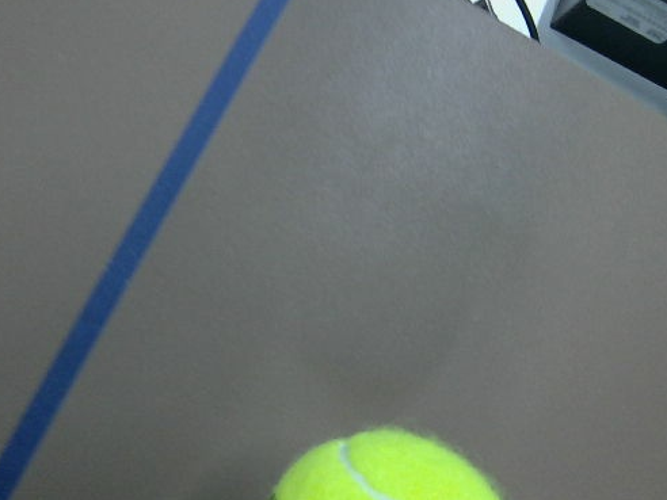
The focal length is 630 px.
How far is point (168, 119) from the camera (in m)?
0.288
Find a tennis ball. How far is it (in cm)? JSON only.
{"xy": [388, 487], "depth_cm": 13.0}
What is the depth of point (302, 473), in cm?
14.1
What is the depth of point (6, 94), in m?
0.284
